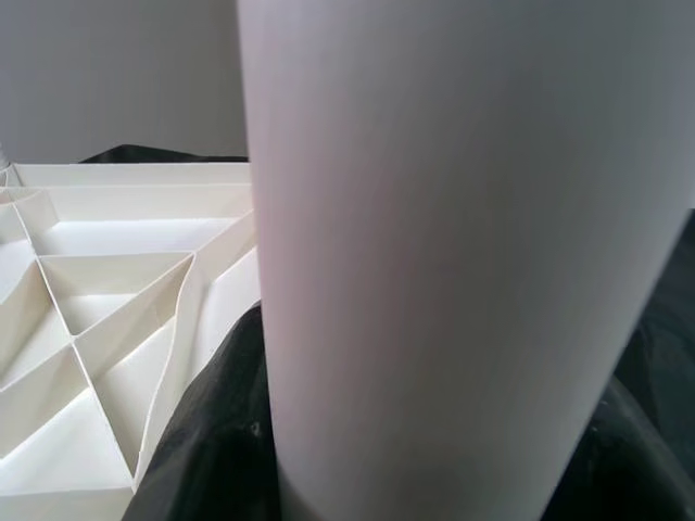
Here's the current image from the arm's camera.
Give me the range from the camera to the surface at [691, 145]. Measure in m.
It's about 0.05m away.
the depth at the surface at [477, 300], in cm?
That's 5cm.
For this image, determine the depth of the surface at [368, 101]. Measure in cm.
It's 4cm away.
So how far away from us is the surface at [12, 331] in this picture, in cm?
I'd estimate 26cm.
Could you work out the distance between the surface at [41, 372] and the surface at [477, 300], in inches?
10in
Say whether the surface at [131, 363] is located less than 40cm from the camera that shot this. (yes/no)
yes
